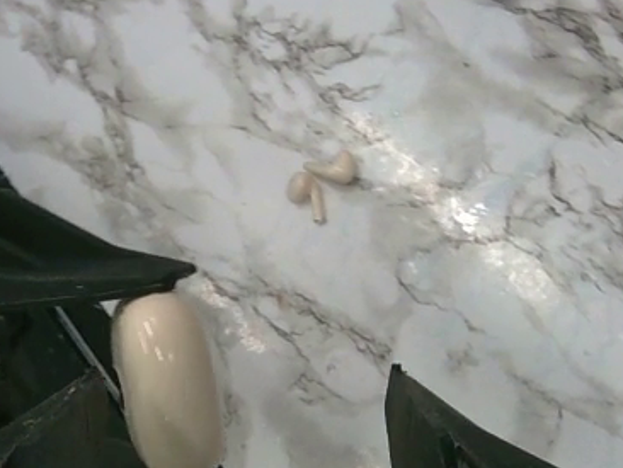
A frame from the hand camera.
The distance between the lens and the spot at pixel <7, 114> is 49.2 centimetres.
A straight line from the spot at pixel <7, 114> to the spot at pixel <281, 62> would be 21.8 centimetres long.
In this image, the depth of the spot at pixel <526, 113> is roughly 36.8 centimetres.
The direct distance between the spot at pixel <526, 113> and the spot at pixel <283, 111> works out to 14.0 centimetres.
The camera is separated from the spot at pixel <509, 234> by 35.5 centimetres.
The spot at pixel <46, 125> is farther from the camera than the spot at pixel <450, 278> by 11.7 centimetres.
